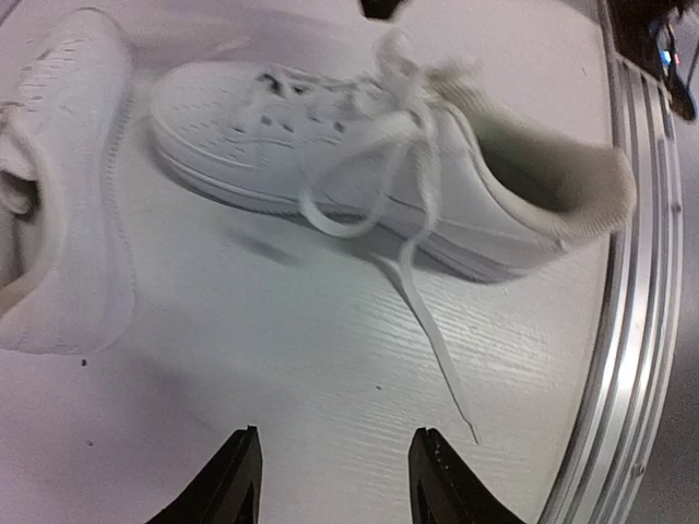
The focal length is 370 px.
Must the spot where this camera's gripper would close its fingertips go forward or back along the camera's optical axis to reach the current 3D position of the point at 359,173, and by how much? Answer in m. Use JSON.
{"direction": "forward", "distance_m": 0.075}

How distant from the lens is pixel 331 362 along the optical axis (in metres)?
0.22

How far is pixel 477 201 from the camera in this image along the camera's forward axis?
0.15m

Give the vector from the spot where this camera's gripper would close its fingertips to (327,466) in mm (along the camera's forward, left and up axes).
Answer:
(115, 9, -81)

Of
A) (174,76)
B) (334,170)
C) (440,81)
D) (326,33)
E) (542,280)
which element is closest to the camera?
(440,81)

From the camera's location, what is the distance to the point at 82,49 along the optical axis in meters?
0.18

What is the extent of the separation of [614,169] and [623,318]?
0.528 ft

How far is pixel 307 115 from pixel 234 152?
0.155ft

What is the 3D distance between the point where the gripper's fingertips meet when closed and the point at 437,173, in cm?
11.0

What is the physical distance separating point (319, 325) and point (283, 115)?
0.413 ft

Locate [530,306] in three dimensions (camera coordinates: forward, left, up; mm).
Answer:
(239, -135, -36)

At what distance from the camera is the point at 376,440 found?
0.21 meters

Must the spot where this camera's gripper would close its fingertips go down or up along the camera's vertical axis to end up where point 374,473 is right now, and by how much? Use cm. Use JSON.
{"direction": "down", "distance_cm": 8.7}

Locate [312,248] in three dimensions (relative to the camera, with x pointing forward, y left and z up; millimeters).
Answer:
(236, 17, 5)

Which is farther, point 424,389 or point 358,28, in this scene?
point 358,28

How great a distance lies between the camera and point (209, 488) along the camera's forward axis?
2.47 inches

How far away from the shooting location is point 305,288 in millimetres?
230

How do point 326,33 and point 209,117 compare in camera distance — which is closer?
point 209,117

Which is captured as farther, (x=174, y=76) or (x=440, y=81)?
(x=174, y=76)

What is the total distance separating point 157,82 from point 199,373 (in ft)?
0.74

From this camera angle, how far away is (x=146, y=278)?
22.4 cm

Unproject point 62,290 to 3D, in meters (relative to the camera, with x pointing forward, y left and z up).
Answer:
(0.143, 0.132, -0.017)

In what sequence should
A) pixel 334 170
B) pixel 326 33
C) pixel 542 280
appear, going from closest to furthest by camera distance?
pixel 334 170, pixel 542 280, pixel 326 33

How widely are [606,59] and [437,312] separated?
1.183 ft

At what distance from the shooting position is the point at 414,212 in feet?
0.57

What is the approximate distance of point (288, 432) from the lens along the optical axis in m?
0.21

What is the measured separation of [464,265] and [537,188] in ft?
0.22
